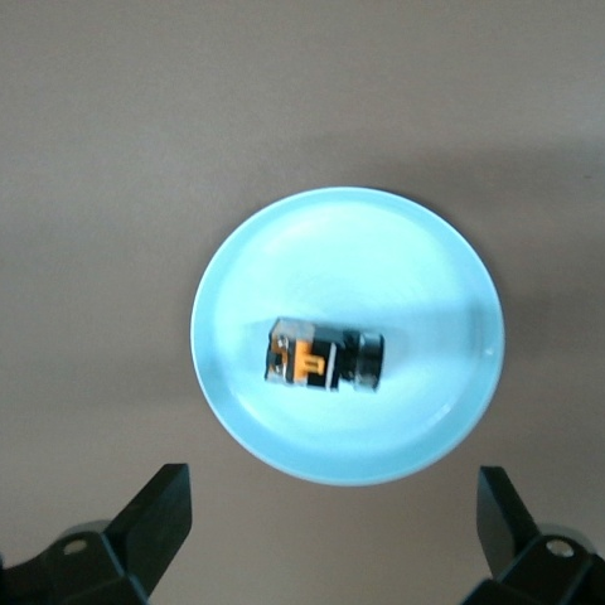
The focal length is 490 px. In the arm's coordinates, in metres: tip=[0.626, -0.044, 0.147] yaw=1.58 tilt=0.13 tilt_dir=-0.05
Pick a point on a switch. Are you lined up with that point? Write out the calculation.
Switch: at (325, 358)
Spot straight below the gripper: (347, 370)
Gap right in the image ≈ -0.012 m
Gap up in the image ≈ 0.009 m
Image right, in the arm's axes = (cos(yaw), sin(yaw)) = (cos(1.58), sin(1.58)) = (-0.009, 1.000)
Image up, in the arm's axes = (-sin(yaw), cos(yaw)) = (-1.000, -0.009)
Move = gap right × image right + gap up × image up = -0.012 × (-0.009, 1.000) + 0.009 × (-1.000, -0.009) = (-0.009, -0.012) m
New position = tip + move = (0.626, -0.044) + (-0.009, -0.012) = (0.617, -0.056) m
Length of the move = √((-0.009)² + (-0.012)²) = 0.015 m
Lined up (within 0.02 m)? 0.015 < 0.02, so yes
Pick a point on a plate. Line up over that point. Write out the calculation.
Plate: at (450, 289)
Spot straight below the gripper: (347, 370)
Gap right in the image ≈ 0.062 m
Gap up in the image ≈ 0.042 m
Image right, in the arm's axes = (cos(yaw), sin(yaw)) = (cos(1.58), sin(1.58)) = (-0.009, 1.000)
Image up, in the arm's axes = (-sin(yaw), cos(yaw)) = (-1.000, -0.009)
Move = gap right × image right + gap up × image up = 0.062 × (-0.009, 1.000) + 0.042 × (-1.000, -0.009) = (-0.043, 0.062) m
New position = tip + move = (0.626, -0.044) + (-0.043, 0.062) = (0.583, 0.018) m
Length of the move = √((-0.043)² + 0.062²) = 0.075 m
Lined up already (within 0.02 m)? 0.075 ≥ 0.02, so no
